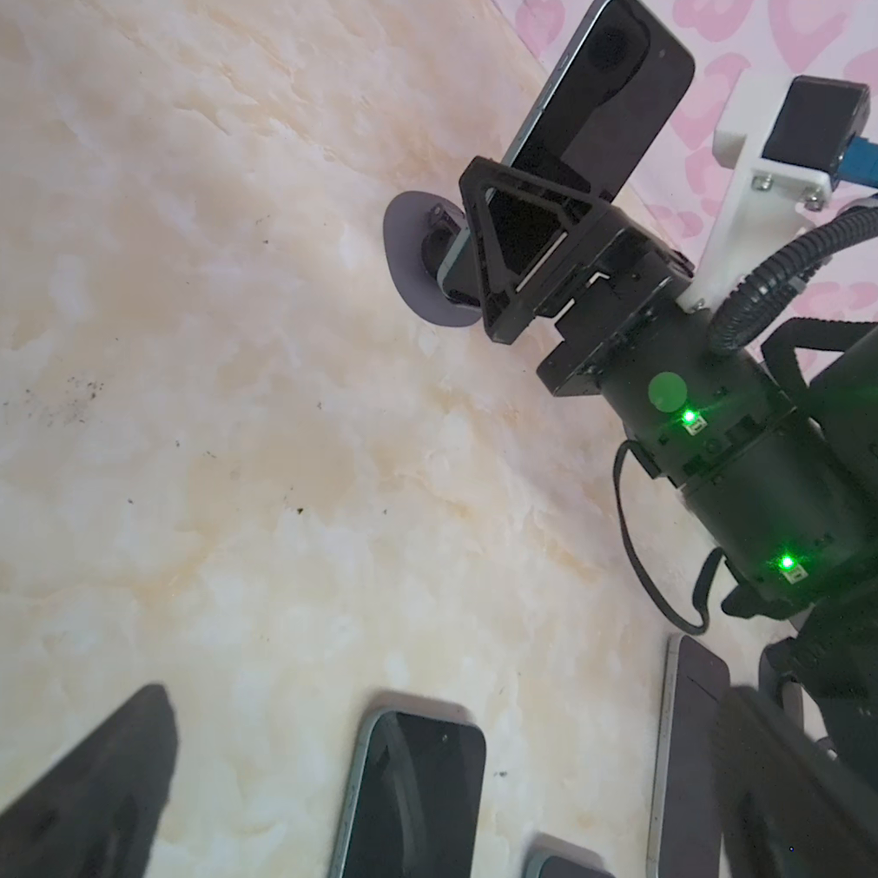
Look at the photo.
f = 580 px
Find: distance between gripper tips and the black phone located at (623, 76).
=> I estimate 0.257 m.
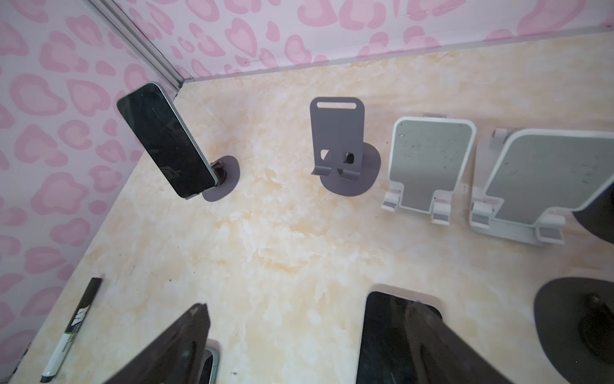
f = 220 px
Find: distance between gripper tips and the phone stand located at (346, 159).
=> I estimate 0.189 m.
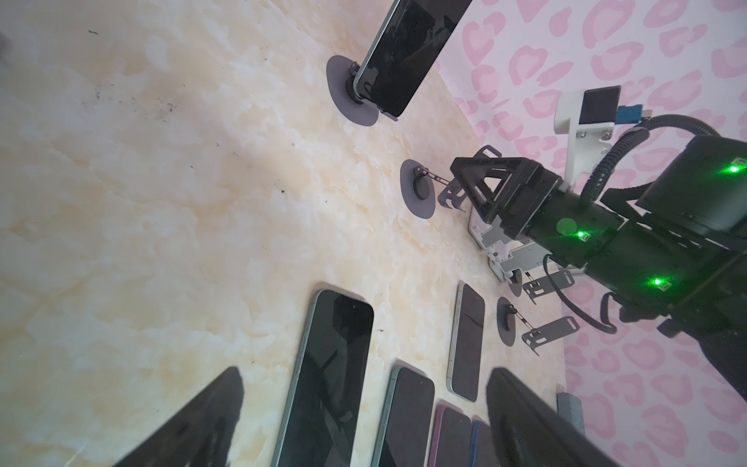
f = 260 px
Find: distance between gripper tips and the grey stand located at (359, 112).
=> I estimate 0.301 m.
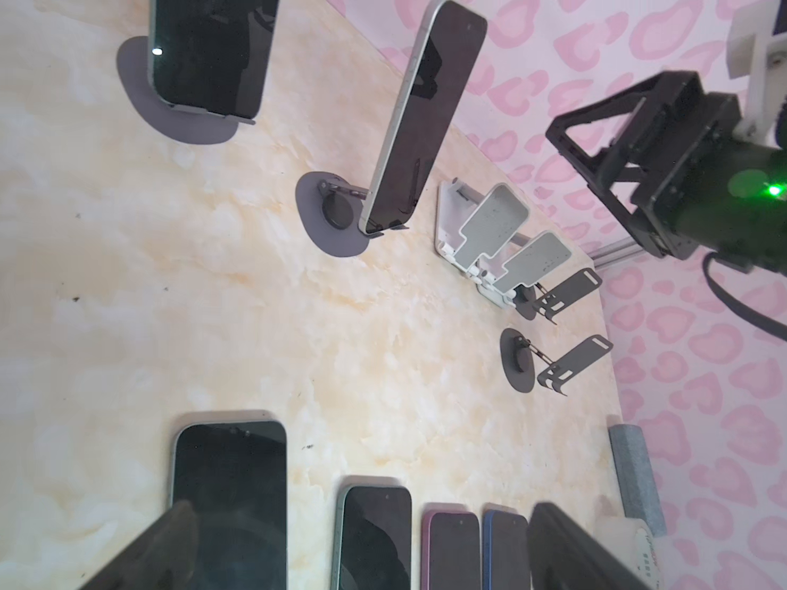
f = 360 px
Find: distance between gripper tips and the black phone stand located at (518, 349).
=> I estimate 0.448 m.
